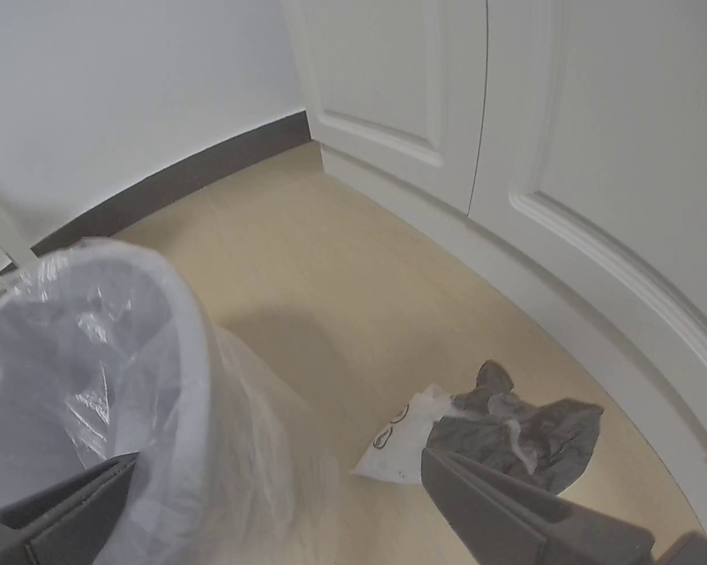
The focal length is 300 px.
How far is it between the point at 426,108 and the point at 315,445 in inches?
15.70

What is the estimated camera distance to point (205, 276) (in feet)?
1.506

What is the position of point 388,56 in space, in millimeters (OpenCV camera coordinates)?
(57, -281, 330)

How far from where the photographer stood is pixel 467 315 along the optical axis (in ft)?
1.252

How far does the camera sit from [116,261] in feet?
0.376

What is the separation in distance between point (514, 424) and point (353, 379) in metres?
0.210

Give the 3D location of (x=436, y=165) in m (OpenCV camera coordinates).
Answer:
(0.109, -0.148, 0.373)

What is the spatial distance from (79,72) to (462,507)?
32.33 inches

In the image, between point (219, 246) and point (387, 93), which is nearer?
point (387, 93)

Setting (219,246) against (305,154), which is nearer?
(219,246)

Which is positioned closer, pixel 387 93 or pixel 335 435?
pixel 335 435

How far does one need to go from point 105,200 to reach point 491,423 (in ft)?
2.700

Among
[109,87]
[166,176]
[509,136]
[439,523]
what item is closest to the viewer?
[439,523]

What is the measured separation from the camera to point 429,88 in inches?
12.41

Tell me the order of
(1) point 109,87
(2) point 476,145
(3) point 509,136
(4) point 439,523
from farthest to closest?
(1) point 109,87, (2) point 476,145, (3) point 509,136, (4) point 439,523

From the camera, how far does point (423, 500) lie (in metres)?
0.238

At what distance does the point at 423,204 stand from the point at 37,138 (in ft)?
2.593

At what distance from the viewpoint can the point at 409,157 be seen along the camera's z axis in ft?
1.319

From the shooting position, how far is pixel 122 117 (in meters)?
0.481

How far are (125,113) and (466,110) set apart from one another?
665 millimetres

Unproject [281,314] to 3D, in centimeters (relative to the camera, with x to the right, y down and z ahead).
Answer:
(-9.7, 4.4, 39.5)

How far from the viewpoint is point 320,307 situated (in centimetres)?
40.1

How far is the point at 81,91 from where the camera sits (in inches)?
15.38
